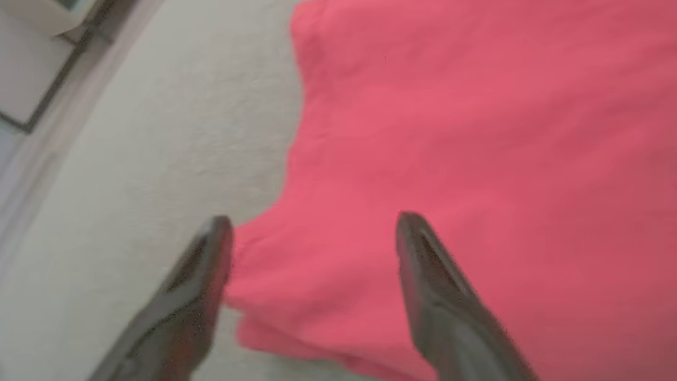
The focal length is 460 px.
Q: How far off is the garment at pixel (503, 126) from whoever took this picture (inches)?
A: Roughly 5.1 inches.
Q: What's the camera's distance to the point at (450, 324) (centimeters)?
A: That's 7.8 centimeters.
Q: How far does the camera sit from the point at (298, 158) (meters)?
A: Looks like 0.201 meters.
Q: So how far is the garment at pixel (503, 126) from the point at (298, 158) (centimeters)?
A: Roughly 9.5 centimeters in a straight line.
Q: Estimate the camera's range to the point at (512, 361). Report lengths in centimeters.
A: Looks like 7.1 centimeters.
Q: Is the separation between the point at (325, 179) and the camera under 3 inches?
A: No
